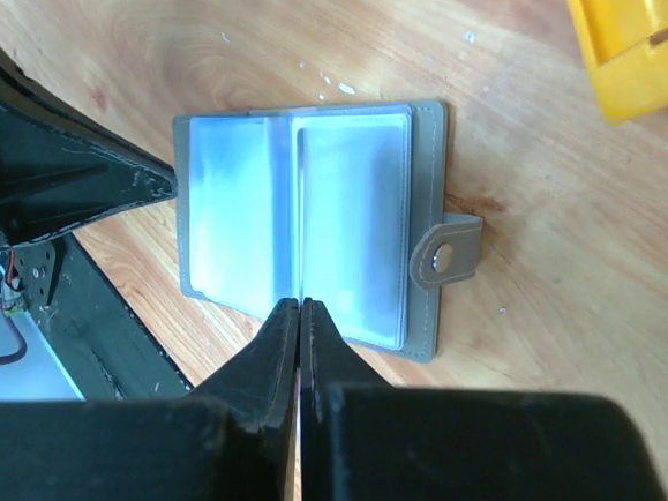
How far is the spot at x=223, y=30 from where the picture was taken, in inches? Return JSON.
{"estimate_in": 9.6}

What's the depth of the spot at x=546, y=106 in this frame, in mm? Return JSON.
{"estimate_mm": 167}

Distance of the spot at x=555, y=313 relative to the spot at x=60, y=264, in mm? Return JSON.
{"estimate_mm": 366}

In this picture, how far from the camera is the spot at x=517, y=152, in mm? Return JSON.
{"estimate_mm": 175}

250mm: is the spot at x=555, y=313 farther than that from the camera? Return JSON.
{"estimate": false}

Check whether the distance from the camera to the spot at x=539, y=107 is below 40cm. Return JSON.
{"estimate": true}

